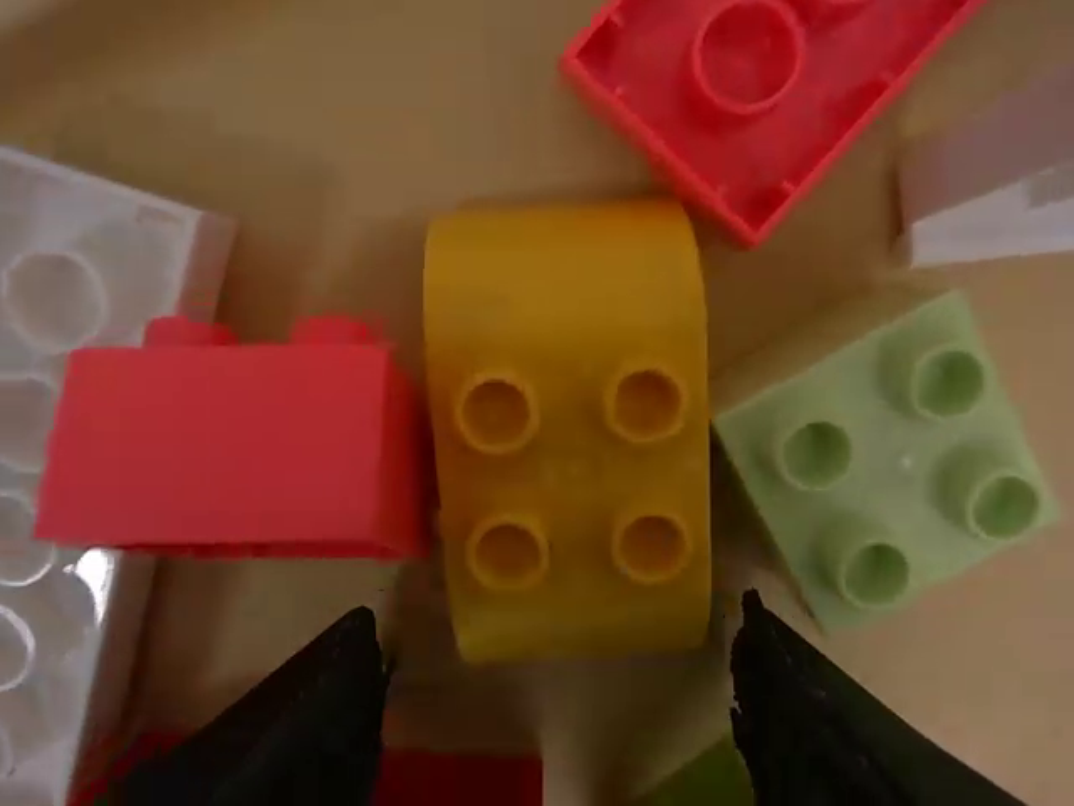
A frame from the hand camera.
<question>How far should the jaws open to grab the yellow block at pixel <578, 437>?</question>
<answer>roughly 1.2 inches</answer>
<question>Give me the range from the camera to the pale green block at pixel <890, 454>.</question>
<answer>The camera is 3.0 inches from the pale green block at pixel <890, 454>.</answer>
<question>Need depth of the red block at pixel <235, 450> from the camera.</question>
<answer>Maybe 2.6 inches.</answer>
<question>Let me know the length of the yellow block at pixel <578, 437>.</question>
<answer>I'd say 2.2 inches.</answer>
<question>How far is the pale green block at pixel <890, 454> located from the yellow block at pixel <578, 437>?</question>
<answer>The distance is about 1.5 inches.</answer>
